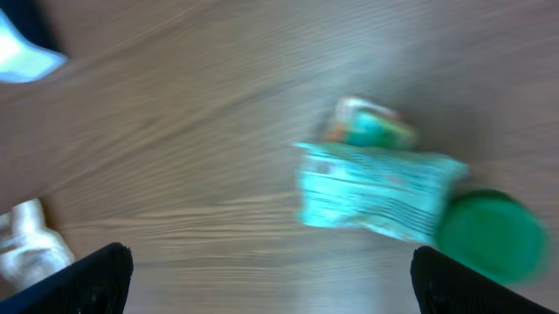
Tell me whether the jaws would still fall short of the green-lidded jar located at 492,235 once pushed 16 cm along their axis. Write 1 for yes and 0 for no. 0
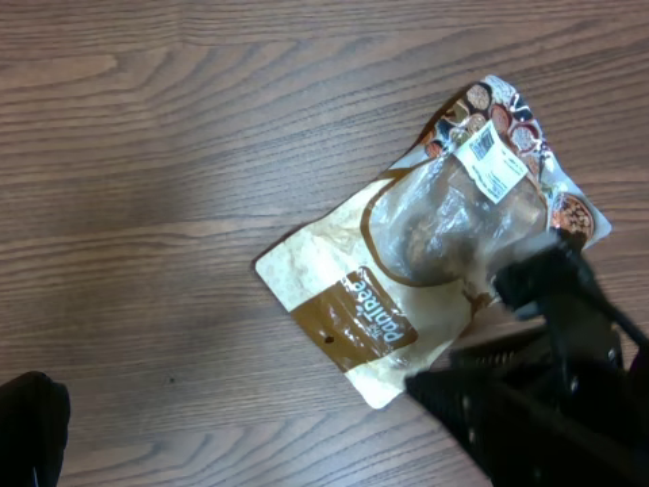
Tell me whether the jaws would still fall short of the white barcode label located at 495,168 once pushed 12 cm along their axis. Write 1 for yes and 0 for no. 1
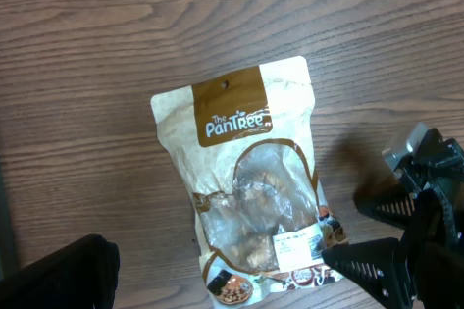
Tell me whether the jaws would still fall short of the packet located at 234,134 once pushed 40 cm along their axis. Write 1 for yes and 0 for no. 0
